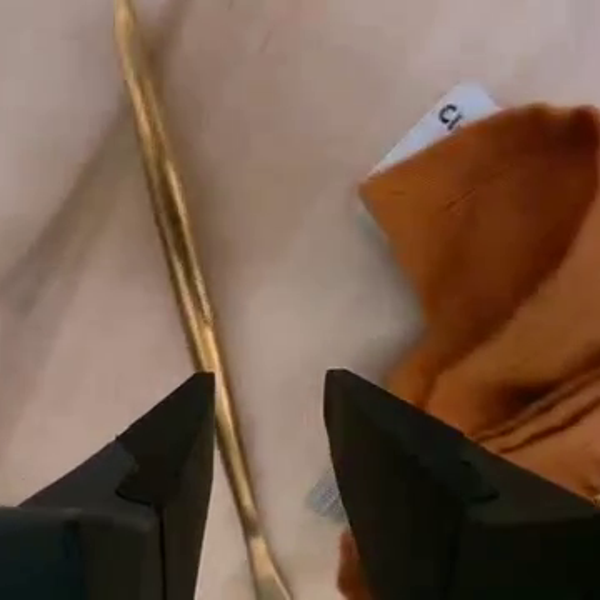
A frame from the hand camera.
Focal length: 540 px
(1) Does moving the gripper forward 5 cm result in the fingertips stopping short of the white tag at [454, 122]?
Solution: No.
(2) So, is the slim gold utensil at [179, 265] more than 2 cm away from the straight line the gripper's pointing along?
Solution: Yes.
(3) hey, quick one: which side does the white tag at [454, 122] need to scoot toward to be centred horizontally in the picture?
Solution: Left.
(4) Measured from the white tag at [454, 122], is the slim gold utensil at [179, 265] up or down in the camera frame?
Solution: Down.
(5) Does moving the gripper forward 1 cm result in the fingertips stopping short of the slim gold utensil at [179, 265]?
Solution: Yes.
